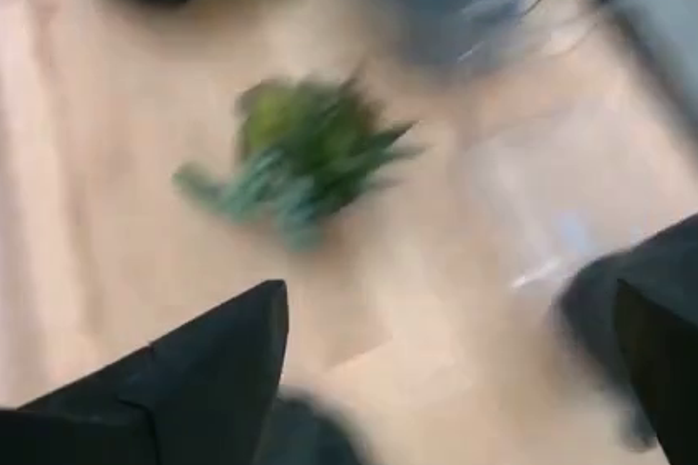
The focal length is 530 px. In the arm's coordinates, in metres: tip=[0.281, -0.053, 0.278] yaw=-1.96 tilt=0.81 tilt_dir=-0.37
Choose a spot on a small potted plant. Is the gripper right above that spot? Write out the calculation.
Small potted plant: pixel (317, 145)
Spot straight below the gripper: (420, 414)
Offset right in the image ≈ -0.064 m
Offset up in the image ≈ 0.152 m
Image right, in the arm's axes = (cos(yaw), sin(yaw)) = (cos(-1.96), sin(-1.96)) = (-0.379, -0.925)
Image up, in the arm's axes = (-sin(yaw), cos(yaw)) = (0.925, -0.379)
Move = offset right * image right + offset up * image up = -0.064 * (-0.379, -0.925) + 0.152 * (0.925, -0.379) = (0.165, 0.002) m
Goal = tip + move = (0.281, -0.053) + (0.165, 0.002) = (0.446, -0.051) m
Length of the move = sqrt(0.165^2 + 0.002^2) = 0.165 m
Lined up (within 0.02 m)? 0.165 >= 0.02, so no
